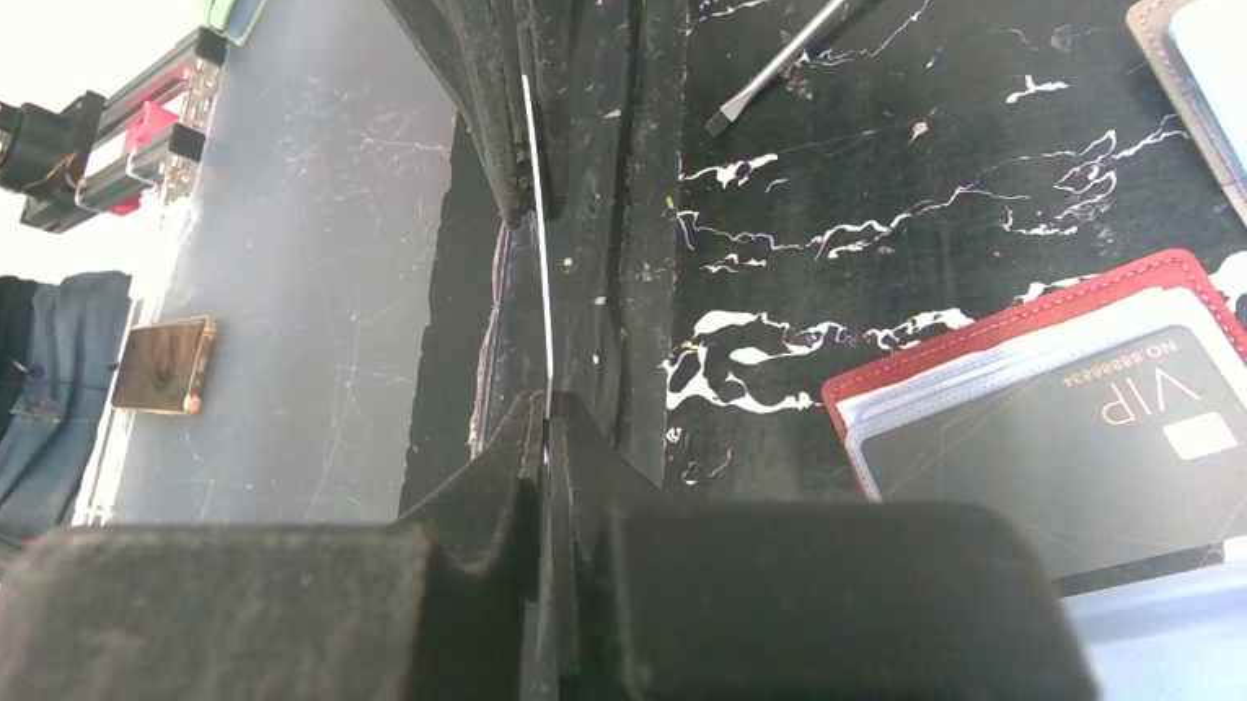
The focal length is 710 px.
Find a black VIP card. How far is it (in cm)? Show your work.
Position in the image: (1096, 449)
Edges: (1034, 378), (1103, 568)
Apparent span = sqrt((1103 - 1034)^2 + (568 - 378)^2) = 202 px
True span: about 4.9 cm
Depth = focal length * true span / apparent span = 710 * 4.9 / 202 = 17.2 cm
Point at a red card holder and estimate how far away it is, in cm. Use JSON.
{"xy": [1167, 269], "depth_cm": 18.7}
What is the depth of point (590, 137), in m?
0.35
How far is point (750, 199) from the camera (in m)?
0.28
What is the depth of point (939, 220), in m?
0.23
